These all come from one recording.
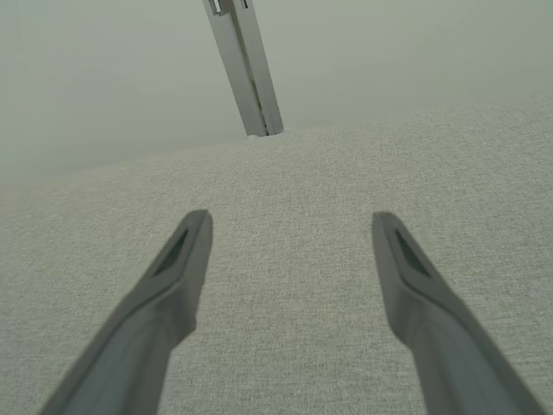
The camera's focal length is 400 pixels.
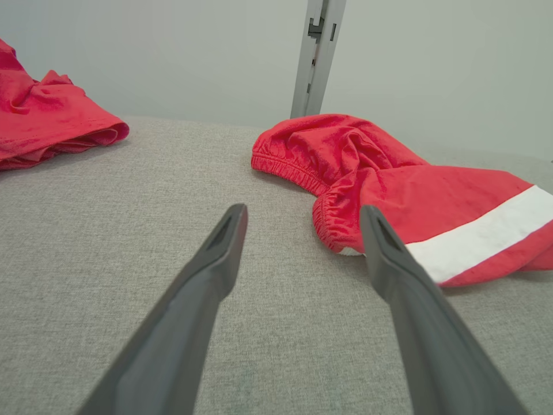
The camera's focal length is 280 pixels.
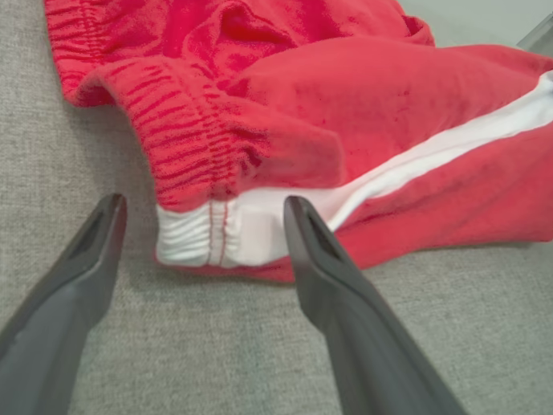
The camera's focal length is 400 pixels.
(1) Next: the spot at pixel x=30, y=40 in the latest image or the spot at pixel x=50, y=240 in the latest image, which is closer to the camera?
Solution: That would be the spot at pixel x=50, y=240 in the latest image.
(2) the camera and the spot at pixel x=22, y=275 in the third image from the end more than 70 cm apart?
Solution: no
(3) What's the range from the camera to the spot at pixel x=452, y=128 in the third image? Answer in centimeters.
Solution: Depth: 18.8 cm.
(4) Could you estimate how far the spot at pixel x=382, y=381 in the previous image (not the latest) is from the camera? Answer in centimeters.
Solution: 16.4 cm or so.
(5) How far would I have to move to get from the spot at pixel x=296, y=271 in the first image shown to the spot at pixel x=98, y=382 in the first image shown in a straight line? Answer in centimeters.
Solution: Somewhere around 20.7 cm.
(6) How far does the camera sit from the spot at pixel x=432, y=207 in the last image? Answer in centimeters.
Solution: The spot at pixel x=432, y=207 in the last image sits about 17.7 cm away.
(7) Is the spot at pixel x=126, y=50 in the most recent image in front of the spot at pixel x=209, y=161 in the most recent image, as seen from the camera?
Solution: no
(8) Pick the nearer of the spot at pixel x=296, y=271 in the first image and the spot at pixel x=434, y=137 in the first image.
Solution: It looks like the spot at pixel x=296, y=271 in the first image is nearer.
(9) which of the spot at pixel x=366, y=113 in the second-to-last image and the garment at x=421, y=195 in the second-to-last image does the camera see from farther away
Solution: The spot at pixel x=366, y=113 in the second-to-last image is the more distant one.
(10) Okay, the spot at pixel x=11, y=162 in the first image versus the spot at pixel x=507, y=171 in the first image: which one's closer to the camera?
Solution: Closer: the spot at pixel x=507, y=171 in the first image
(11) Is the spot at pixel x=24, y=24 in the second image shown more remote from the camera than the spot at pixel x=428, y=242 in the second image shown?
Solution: yes
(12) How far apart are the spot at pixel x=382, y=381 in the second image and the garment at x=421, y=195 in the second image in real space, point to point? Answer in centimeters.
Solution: Estimated: 14.9 cm.
